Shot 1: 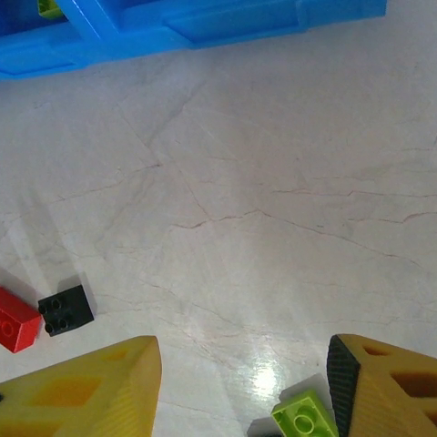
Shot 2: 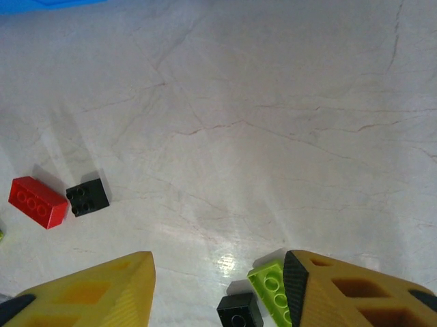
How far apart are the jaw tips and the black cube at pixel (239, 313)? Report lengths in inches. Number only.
6.6
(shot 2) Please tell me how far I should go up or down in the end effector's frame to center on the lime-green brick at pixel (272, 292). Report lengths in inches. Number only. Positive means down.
+5.0
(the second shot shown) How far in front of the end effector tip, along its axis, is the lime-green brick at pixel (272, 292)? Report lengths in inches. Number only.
3.5
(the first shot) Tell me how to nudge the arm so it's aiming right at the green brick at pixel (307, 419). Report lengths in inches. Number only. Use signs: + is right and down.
[+1.7, +5.9]
